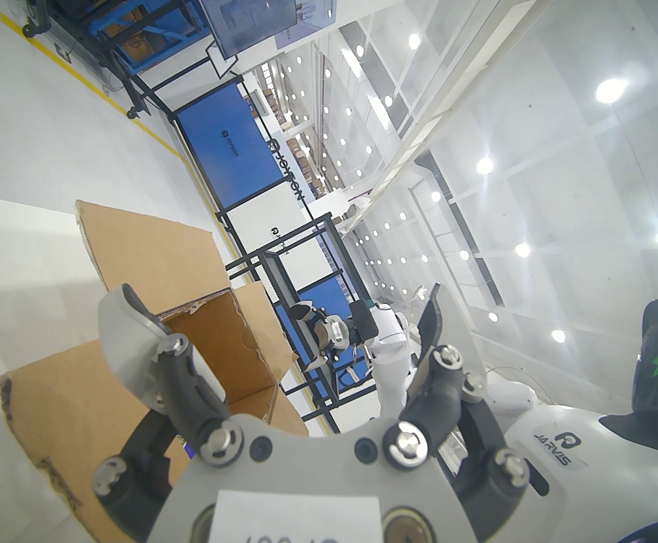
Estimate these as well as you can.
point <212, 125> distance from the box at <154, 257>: 370 centimeters
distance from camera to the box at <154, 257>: 29 centimeters
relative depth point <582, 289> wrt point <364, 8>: 95 centimeters
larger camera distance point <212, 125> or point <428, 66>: Point <428, 66>
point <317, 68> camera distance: 491 centimeters
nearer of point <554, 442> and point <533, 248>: Point <554, 442>
